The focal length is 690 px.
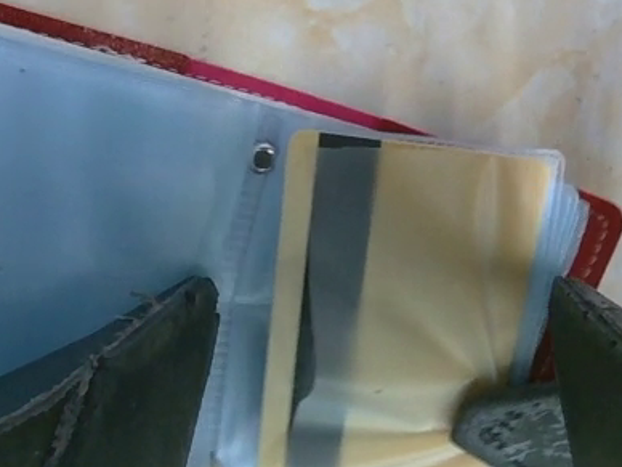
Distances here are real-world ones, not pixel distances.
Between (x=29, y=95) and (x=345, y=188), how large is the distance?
6.4cm

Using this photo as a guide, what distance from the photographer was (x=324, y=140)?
0.149m

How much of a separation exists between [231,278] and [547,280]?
0.070 meters

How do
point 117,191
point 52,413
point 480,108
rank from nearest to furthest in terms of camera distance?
point 52,413
point 117,191
point 480,108

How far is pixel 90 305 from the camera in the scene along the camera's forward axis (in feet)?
0.475

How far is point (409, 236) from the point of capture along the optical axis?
149mm

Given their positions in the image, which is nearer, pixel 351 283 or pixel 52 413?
pixel 52 413

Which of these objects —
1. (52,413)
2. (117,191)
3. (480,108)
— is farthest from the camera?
(480,108)

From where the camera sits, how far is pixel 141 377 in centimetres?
11.2

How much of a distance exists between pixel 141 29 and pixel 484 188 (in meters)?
0.078

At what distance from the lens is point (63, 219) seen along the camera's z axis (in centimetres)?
13.9

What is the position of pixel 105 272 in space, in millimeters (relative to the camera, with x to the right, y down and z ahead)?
(-41, 8, 144)

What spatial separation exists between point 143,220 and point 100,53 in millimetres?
34

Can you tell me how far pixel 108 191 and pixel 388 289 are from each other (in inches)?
2.44

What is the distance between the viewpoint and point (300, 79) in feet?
0.524

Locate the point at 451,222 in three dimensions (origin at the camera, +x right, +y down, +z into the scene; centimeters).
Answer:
(3.0, -0.2, 14.8)

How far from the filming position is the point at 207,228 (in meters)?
0.151

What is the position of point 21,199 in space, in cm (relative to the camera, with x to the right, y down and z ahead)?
(-5.4, -0.7, 13.6)

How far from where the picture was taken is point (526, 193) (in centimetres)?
14.7

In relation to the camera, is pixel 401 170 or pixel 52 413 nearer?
pixel 52 413

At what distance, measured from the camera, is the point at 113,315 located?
5.79 inches

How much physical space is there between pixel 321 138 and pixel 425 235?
0.031 m
